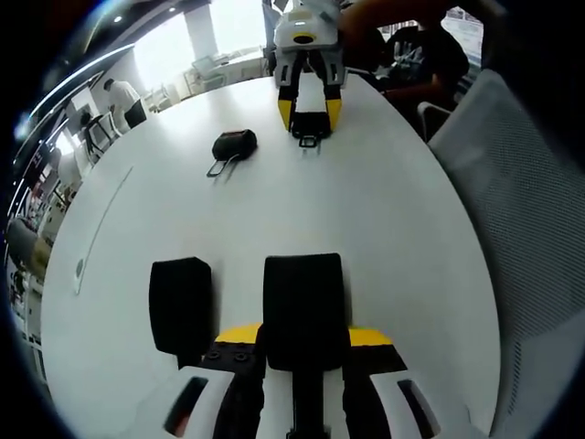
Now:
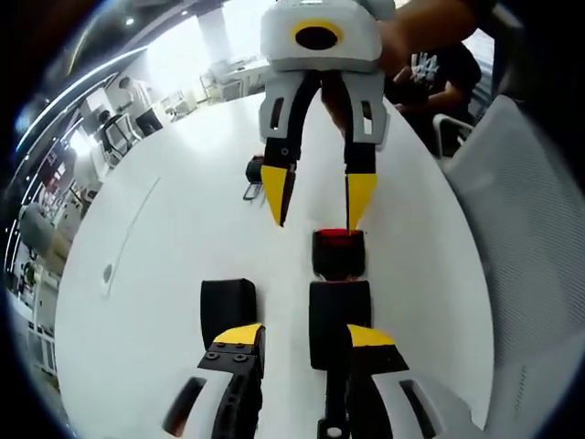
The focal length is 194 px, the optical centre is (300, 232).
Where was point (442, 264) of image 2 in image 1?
[432, 239]
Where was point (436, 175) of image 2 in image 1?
[419, 149]
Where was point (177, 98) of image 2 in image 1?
[161, 96]
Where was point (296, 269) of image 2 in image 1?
[259, 244]
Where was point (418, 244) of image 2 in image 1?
[402, 217]
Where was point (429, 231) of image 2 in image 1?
[414, 204]
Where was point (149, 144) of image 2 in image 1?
[128, 138]
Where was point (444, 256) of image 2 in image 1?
[434, 230]
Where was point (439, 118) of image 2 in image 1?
[423, 105]
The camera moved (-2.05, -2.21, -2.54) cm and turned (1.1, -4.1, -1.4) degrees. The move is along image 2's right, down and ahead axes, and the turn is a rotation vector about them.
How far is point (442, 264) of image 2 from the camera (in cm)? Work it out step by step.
In image 1: (432, 239)
Lens distortion: too large to triangulate
Depth by eye ≈ 16.6 cm
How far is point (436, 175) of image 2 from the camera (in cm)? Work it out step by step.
In image 1: (419, 149)
Lens distortion: too large to triangulate
Depth by eye ≈ 23.4 cm
